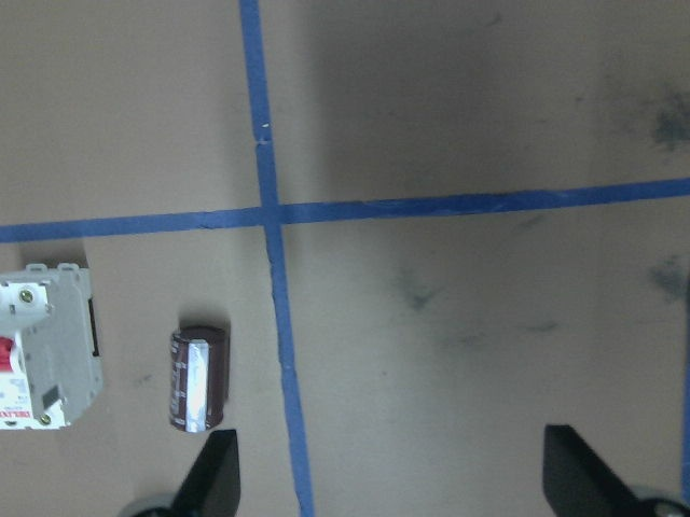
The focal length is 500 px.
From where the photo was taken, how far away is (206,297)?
0.943ft

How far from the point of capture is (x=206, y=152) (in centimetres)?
27.1

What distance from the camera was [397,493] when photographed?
31.4 centimetres

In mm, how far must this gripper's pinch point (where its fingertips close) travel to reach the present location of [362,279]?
134

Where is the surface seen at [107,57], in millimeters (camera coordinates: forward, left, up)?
(261, 127, 105)

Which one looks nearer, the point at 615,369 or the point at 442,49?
the point at 442,49

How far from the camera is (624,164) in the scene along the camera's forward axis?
0.275m

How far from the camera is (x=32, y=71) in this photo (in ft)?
0.860

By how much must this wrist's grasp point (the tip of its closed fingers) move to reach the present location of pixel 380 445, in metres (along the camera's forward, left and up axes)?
(0.146, -0.007, -0.057)

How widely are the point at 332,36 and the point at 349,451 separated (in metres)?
0.241

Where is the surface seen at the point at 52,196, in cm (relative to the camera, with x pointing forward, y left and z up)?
(27.5, 16.4, 3.4)

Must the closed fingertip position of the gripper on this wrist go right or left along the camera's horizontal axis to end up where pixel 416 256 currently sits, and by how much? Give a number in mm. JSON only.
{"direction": "right", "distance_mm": 26}

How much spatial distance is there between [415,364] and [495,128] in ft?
0.466

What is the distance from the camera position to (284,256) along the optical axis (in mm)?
283

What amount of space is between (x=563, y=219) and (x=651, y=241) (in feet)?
0.176

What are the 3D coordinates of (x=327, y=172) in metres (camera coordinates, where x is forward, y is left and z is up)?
(0.274, 0.012, 0.047)

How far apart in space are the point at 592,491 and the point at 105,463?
29.2cm

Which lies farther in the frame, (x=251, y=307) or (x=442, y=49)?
(x=251, y=307)

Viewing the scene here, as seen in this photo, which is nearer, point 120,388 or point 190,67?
point 190,67

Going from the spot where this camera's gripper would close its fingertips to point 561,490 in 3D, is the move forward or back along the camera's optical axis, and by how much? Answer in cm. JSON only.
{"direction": "back", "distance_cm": 2.7}

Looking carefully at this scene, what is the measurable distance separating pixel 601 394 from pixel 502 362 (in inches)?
2.55

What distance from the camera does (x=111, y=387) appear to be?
0.976 ft

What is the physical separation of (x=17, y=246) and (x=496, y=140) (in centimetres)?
27.3

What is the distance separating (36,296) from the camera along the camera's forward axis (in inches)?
9.50

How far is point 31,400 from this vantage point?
22.9 centimetres
